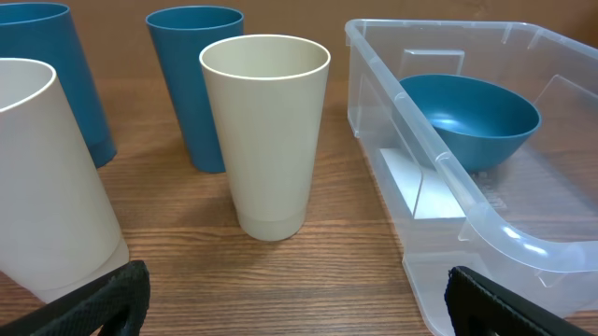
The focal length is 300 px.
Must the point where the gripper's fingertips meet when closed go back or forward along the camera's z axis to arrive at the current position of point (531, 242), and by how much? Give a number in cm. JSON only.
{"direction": "forward", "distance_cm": 4.0}

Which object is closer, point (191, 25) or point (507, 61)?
point (191, 25)

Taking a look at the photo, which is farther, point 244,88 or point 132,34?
point 132,34

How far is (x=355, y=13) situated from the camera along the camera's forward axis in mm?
528

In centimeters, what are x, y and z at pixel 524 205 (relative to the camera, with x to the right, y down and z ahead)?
(24.8, 4.1, 33.3)

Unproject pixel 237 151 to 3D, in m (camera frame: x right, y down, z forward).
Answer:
(-0.046, -0.013, 0.221)

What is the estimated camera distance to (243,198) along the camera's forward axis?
25.9 cm

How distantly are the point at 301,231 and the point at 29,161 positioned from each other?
212 mm

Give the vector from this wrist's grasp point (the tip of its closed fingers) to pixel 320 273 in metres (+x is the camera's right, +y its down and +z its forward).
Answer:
(0.018, 0.057, 0.169)

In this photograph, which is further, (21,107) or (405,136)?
(405,136)

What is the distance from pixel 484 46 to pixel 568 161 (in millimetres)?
194

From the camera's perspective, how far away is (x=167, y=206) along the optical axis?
0.320 m

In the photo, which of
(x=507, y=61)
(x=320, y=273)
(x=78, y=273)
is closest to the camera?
(x=78, y=273)

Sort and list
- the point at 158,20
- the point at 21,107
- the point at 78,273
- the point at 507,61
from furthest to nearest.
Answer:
the point at 507,61, the point at 158,20, the point at 78,273, the point at 21,107

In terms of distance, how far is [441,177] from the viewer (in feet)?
0.576

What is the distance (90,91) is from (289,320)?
30.9 centimetres

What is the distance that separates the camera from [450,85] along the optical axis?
421 millimetres

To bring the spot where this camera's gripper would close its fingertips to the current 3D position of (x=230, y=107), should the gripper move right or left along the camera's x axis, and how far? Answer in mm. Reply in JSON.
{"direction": "left", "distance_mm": 44}

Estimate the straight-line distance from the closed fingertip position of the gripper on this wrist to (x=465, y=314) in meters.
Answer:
0.049

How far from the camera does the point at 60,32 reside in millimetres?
273

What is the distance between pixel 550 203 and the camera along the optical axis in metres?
0.337

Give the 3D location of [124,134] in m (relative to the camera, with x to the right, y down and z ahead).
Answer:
(-0.247, -0.048, 0.424)

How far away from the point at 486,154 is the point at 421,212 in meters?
0.153

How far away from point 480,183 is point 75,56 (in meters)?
0.459

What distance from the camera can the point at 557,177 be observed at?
1.221 ft

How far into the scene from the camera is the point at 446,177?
17.1 centimetres

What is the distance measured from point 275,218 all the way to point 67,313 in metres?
0.206
